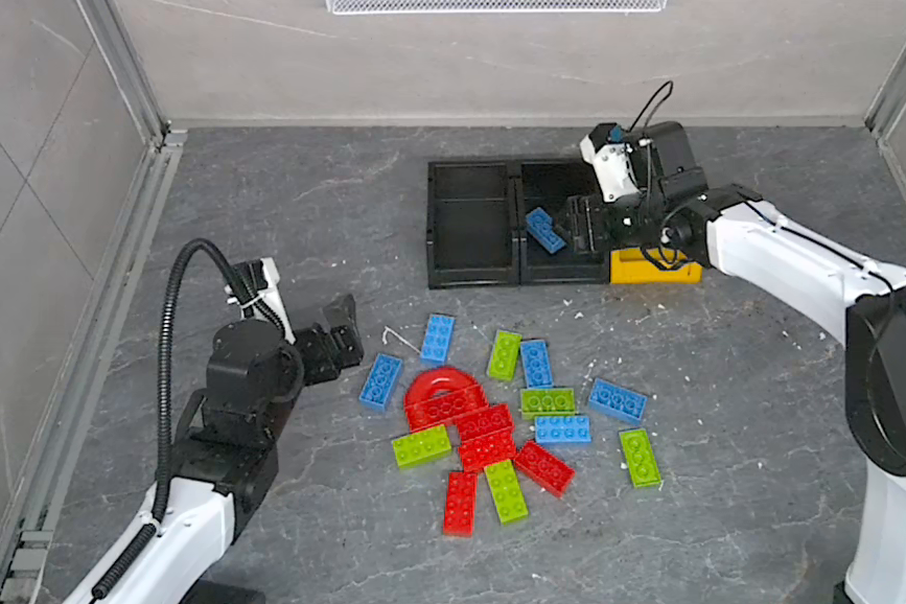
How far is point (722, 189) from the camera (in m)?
0.736
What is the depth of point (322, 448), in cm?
89.7
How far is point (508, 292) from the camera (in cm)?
103.3
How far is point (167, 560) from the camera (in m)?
0.520
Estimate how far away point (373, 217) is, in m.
1.116
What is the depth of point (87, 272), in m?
1.085
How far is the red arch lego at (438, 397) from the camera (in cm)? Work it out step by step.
Opposite edges: (403, 415), (474, 379)
True size ≈ 9.5 cm
Size in the image = sqrt((474 - 403)^2 + (415 - 379)^2) = 80 px
Focal length ≈ 760 px
Distance = focal length * true size / size in the image = 760 * 9.5 / 80 = 90.2 cm
